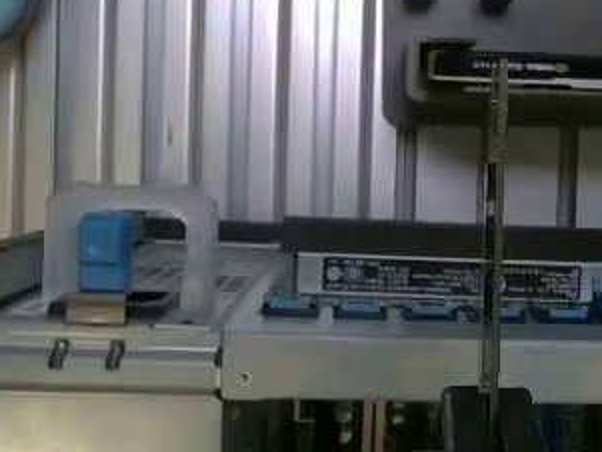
1. what depth is pixel (89, 15) at
(A) 591 mm
(B) 378 mm
B
2. From the camera's viewpoint, is pixel (83, 363) closer in than pixel (211, 165)?
(A) No
(B) Yes
B
3. Is pixel (523, 225) in excess of 900 mm from the lens?
(A) Yes
(B) No
B
4. What is the range offset of pixel (551, 131) behind pixel (489, 67)?
(A) 80 mm
(B) 130 mm
A
5. Measure pixel (83, 363) to pixel (489, 67), straight line.
(A) 100 mm
(B) 174 mm
(C) 303 mm
(D) 525 mm
B
6. Compute the depth of pixel (353, 333) in camera coordinates.
(A) 217 mm
(B) 130 mm
A
